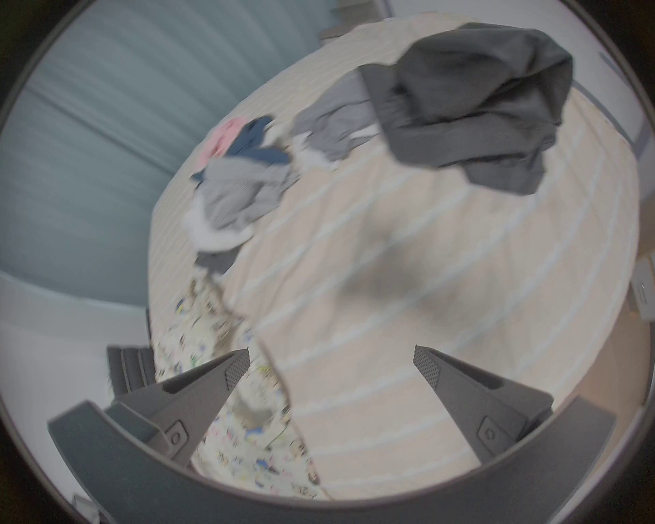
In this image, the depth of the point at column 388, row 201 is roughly 246mm.
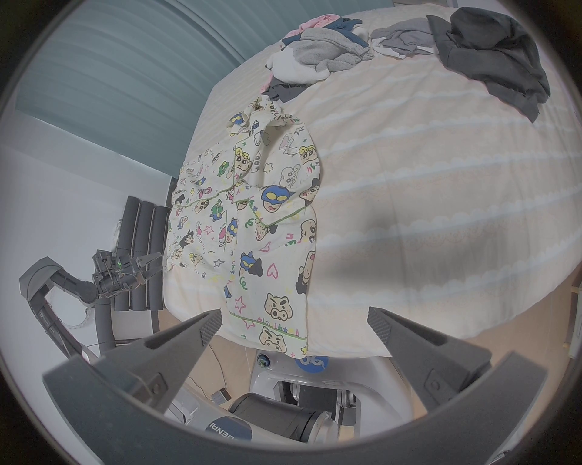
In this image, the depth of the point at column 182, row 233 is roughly 396mm.
